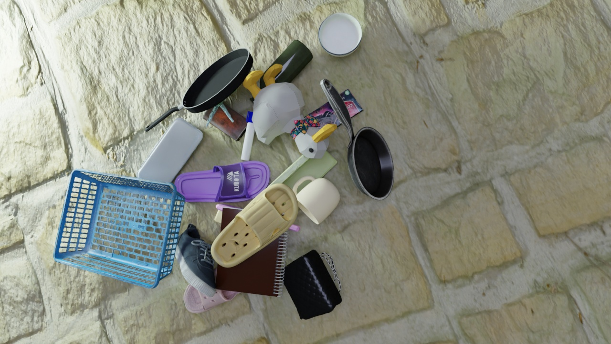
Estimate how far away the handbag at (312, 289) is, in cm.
113.5
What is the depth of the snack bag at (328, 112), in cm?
120.0
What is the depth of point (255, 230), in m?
1.013
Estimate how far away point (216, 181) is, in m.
1.135
